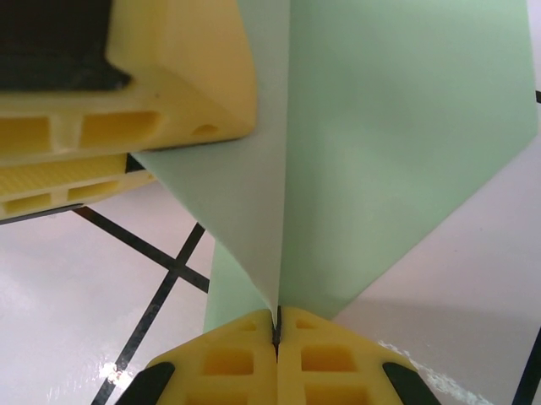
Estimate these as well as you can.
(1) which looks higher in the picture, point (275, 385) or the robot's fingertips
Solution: the robot's fingertips
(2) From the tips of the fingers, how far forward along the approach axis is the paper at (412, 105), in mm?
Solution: 42
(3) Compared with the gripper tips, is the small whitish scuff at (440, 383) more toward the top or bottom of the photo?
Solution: bottom
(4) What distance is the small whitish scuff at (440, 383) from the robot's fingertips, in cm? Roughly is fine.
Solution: 5
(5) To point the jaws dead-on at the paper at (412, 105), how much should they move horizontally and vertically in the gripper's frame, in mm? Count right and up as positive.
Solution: 43, 54
